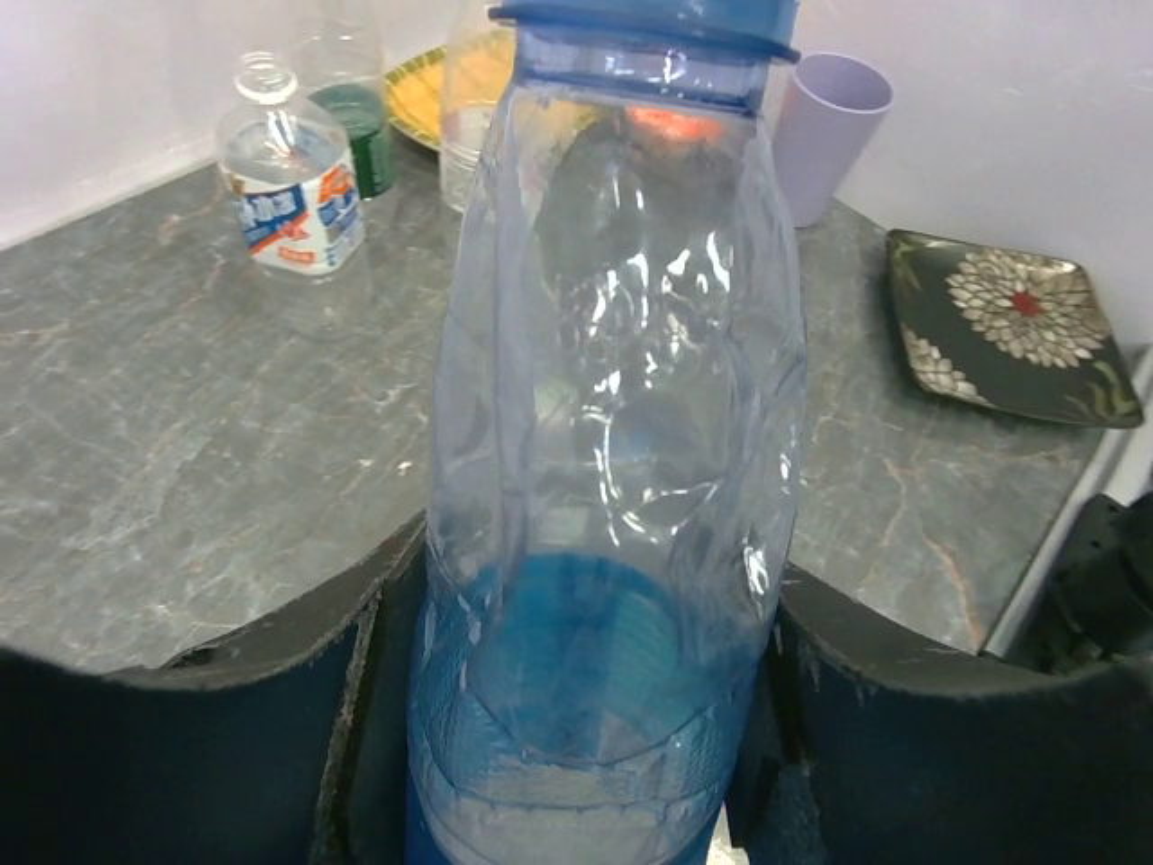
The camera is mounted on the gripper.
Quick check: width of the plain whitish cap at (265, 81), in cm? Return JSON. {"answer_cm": 3.2}
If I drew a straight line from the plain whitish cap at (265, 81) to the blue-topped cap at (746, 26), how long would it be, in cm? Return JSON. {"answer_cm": 39.8}
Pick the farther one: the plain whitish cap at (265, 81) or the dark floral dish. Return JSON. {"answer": "dark floral dish"}
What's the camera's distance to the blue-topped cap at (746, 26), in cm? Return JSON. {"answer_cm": 6.4}
